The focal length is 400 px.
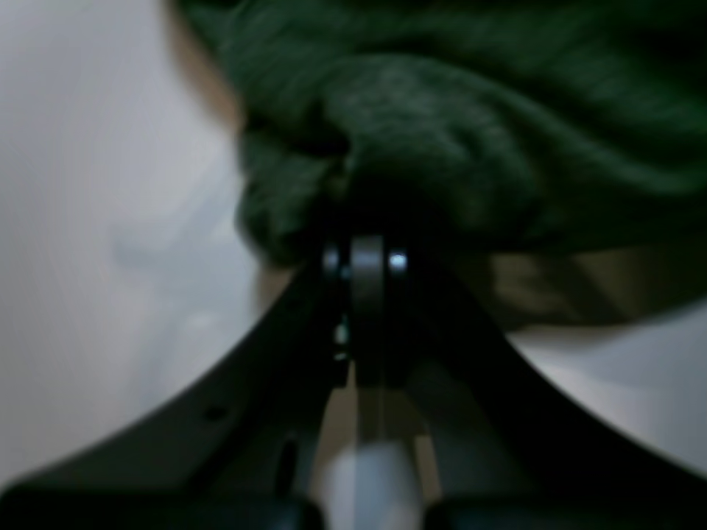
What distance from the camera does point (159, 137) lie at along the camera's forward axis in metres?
0.130

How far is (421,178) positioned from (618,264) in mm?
53

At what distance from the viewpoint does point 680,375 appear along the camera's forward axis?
0.090 m

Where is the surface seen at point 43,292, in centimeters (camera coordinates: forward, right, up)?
(13.8, -10.2, -0.9)

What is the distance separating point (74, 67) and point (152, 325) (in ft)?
0.295

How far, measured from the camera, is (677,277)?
0.092 meters

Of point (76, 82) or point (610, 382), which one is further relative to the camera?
point (76, 82)

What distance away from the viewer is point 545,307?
10.0 centimetres

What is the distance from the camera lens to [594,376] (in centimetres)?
9.5

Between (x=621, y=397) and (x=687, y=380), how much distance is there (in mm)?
15

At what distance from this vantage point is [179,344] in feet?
0.413

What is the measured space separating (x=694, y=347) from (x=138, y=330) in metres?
0.152

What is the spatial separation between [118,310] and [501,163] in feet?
0.397

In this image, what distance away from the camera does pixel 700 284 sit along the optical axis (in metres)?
0.090

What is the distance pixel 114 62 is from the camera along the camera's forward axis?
13.4cm

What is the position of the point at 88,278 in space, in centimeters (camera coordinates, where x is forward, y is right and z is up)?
(13.4, -8.5, -0.4)

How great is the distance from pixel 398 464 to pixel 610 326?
0.210ft

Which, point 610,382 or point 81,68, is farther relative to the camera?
point 81,68

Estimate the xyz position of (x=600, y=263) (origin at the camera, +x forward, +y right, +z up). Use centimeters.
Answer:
(9.6, 6.1, 0.0)

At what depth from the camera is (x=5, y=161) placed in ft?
0.475

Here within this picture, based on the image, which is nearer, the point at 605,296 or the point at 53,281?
the point at 605,296
